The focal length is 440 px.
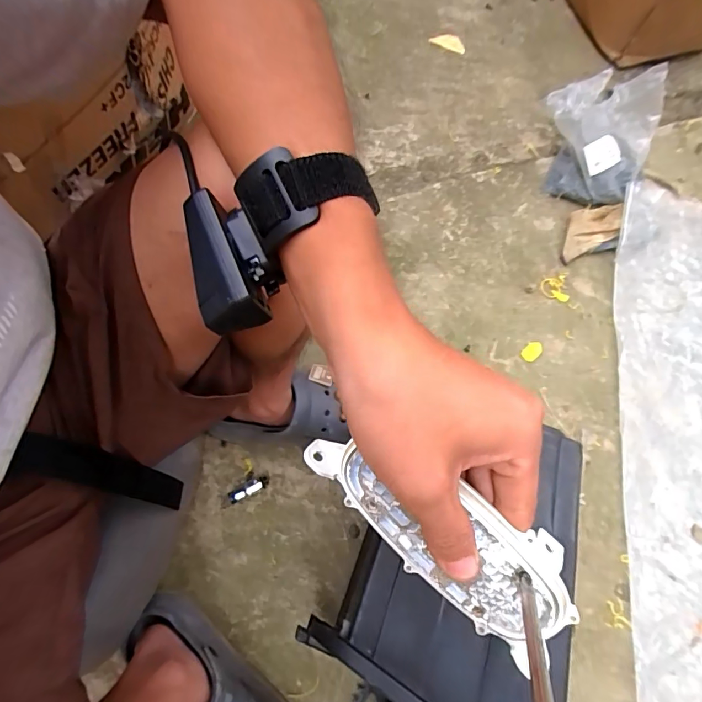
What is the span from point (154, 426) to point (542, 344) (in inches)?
22.25

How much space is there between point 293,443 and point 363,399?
48.4 cm

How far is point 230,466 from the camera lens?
0.620m

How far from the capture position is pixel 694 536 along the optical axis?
612 mm

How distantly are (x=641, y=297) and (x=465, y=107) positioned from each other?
0.473 m

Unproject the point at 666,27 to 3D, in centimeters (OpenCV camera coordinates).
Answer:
(60.0, -61.4, 83.8)

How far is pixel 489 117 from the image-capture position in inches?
32.63

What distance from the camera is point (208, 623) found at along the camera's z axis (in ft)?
1.817

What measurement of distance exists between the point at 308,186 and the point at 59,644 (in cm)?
37.2

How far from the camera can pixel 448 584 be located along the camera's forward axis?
21.4cm

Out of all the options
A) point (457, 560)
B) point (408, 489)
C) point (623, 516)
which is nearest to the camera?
point (408, 489)

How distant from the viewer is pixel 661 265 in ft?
2.444

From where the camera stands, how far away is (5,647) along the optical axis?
29.2cm

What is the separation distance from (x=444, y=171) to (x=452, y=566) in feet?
2.437

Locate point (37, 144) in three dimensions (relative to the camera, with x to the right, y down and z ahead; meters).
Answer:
(-0.383, -0.253, 0.539)

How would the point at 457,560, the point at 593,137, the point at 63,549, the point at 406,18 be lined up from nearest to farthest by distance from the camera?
the point at 457,560 → the point at 63,549 → the point at 593,137 → the point at 406,18

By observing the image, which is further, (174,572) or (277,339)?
(174,572)

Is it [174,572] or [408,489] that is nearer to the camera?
[408,489]

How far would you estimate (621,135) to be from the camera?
2.451 ft

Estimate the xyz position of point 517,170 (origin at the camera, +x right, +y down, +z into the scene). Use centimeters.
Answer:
(30.4, -32.9, 80.5)

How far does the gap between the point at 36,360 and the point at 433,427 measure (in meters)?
0.306

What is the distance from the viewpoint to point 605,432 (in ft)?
2.145

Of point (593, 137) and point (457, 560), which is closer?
point (457, 560)
